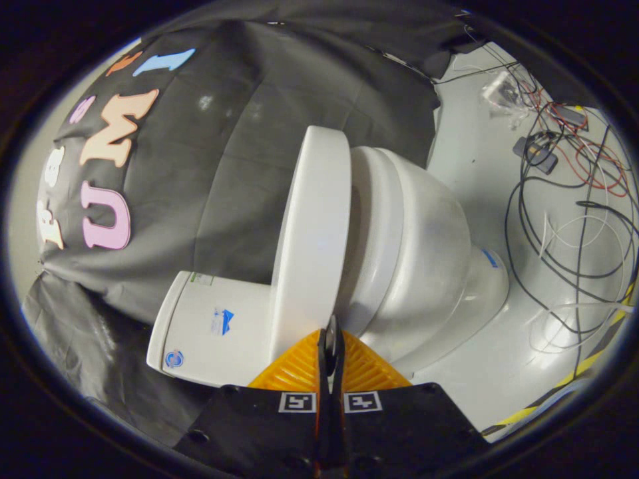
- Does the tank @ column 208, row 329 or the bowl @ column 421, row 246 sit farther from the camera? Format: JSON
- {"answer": "tank"}
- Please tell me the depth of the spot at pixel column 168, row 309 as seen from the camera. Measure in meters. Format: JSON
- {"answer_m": 0.390}
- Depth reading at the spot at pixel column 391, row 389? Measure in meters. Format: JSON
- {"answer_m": 0.063}
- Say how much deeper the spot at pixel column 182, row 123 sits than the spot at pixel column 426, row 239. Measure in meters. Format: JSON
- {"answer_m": 0.378}
